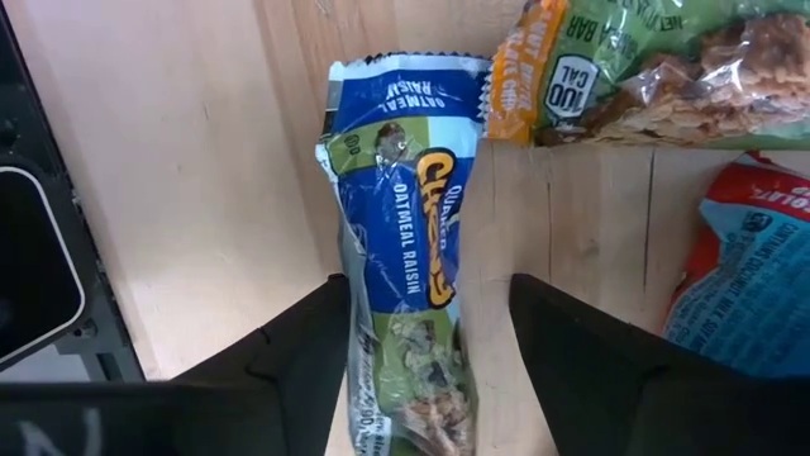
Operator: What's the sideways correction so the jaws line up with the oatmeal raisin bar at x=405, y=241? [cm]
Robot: left: 1.0
